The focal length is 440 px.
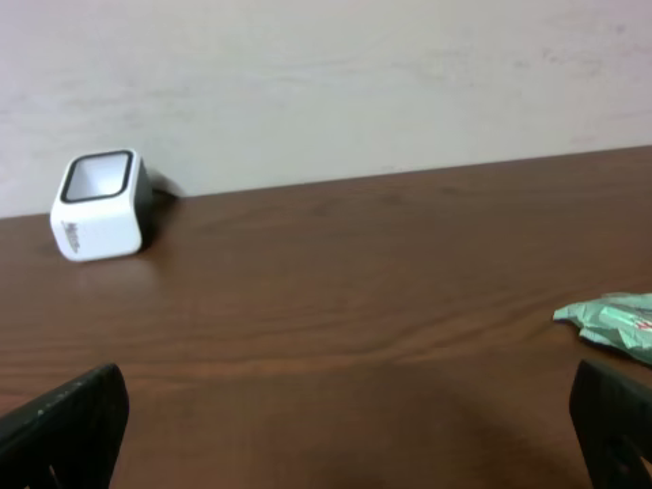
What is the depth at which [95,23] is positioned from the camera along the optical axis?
1.677ft

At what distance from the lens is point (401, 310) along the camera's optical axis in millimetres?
368

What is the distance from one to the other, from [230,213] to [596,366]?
0.513m

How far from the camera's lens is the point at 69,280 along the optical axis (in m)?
0.468

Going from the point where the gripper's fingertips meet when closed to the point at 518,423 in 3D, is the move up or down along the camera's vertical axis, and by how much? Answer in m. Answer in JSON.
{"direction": "down", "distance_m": 0.075}

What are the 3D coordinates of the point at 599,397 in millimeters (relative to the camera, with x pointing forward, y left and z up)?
(84, -54, -30)

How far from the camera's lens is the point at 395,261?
1.413 ft

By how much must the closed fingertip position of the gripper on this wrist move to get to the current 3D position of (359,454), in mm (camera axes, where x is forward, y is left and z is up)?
(166, -16, -90)

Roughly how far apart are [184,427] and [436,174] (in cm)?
44.9

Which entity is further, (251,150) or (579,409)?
(251,150)

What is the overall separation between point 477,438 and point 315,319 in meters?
0.158

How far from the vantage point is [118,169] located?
1.665 feet

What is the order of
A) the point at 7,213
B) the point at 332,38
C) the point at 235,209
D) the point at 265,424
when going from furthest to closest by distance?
the point at 7,213 > the point at 235,209 > the point at 332,38 > the point at 265,424

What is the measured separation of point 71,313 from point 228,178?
27.2 centimetres

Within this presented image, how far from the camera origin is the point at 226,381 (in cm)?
32.4

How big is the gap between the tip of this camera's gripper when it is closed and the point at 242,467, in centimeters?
20.2

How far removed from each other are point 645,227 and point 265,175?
45.4 cm

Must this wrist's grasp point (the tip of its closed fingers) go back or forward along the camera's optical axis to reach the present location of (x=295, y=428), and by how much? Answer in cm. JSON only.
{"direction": "forward", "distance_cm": 18.7}

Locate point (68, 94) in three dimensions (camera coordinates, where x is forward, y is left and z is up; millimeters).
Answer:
(553, 318, 186)

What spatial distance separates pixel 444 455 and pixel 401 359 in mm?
80

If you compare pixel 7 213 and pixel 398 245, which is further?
pixel 7 213

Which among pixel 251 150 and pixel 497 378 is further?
pixel 251 150

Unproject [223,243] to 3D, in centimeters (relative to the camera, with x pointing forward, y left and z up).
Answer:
(50.0, 11.4, 0.1)

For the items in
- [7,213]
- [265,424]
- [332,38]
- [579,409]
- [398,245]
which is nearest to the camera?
[579,409]

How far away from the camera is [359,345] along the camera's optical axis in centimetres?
33.8

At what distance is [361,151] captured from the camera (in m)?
0.604

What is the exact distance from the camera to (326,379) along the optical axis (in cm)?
31.4
